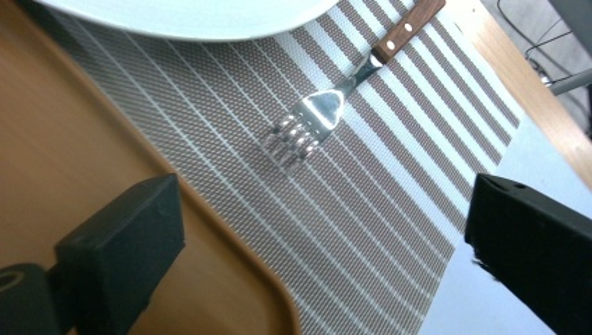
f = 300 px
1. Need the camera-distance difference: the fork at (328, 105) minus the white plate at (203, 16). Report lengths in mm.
52mm
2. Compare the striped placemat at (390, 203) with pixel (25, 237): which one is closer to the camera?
pixel (25, 237)
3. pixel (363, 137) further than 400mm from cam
no
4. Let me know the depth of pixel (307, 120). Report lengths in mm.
160mm
